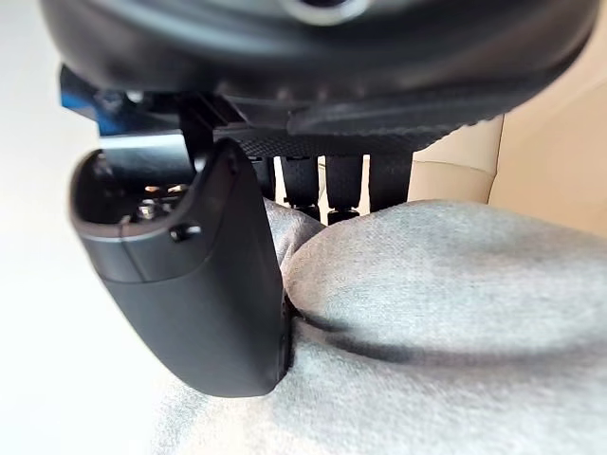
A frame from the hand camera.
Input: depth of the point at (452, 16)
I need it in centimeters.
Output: About 4.1cm from the camera.
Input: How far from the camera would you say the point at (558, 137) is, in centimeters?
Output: The depth is 41.2cm.
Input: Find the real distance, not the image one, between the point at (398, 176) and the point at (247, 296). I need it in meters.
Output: About 0.076m apart.
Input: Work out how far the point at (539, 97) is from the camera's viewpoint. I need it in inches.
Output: Close to 19.3in.
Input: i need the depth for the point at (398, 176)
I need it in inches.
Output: About 4.4in from the camera.
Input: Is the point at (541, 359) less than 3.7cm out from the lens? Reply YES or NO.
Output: NO
